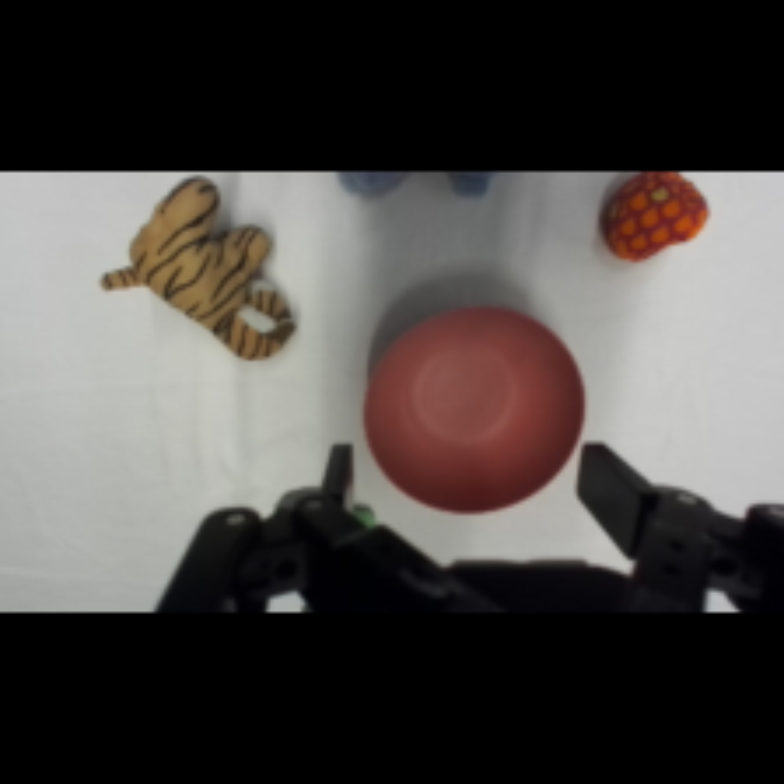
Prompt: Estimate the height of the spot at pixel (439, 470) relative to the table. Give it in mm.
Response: 26

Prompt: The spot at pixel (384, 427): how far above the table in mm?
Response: 39

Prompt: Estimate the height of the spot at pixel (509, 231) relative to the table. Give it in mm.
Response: 0

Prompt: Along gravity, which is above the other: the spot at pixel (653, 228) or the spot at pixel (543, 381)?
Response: spot at pixel (653, 228)

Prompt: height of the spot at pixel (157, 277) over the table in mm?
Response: 72

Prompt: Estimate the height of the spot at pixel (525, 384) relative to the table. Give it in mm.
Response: 16

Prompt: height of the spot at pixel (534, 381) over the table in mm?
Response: 21

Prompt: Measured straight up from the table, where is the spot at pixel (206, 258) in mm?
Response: 63

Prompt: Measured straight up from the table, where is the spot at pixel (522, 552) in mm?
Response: 0

